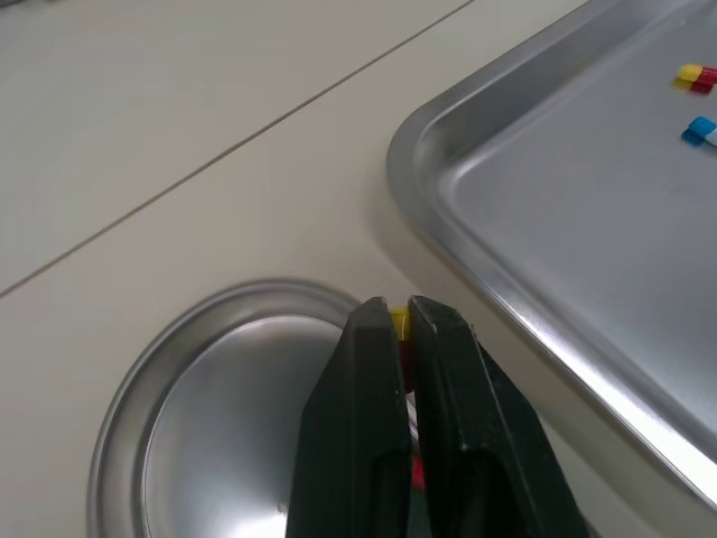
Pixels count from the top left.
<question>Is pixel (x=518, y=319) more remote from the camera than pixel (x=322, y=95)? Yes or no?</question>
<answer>no</answer>
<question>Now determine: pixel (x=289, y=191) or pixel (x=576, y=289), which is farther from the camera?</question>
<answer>Pixel (x=289, y=191), by depth.</answer>
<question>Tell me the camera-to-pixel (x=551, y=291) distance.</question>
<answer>About 17.7 cm.</answer>
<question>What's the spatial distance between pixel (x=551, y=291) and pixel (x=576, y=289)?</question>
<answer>~1.0 cm</answer>
